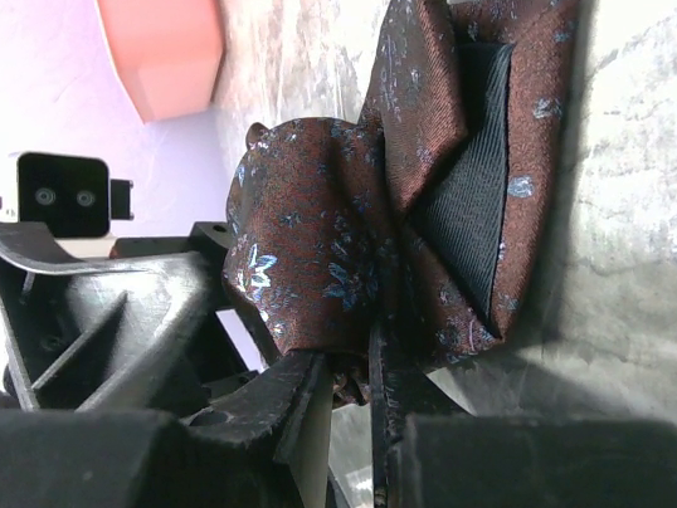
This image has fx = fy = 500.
**Question:** does point (541, 143) sit closer to the lens than point (176, 234) does
Return a boolean.
**Answer:** True

**Question:** does point (246, 436) sit closer to the lens than point (522, 194) does
Return a boolean.
**Answer:** True

**Question:** does point (561, 186) sit closer to the lens than point (269, 181) does
Return a boolean.
**Answer:** True

